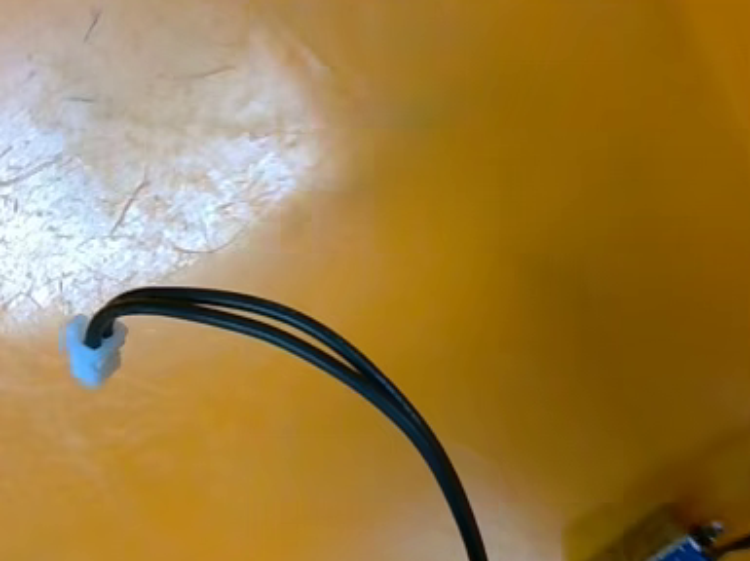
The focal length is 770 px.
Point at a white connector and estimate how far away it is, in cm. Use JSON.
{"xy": [88, 367], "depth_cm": 15.9}
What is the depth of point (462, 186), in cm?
15.1
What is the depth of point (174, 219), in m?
0.150
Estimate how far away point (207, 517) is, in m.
0.173
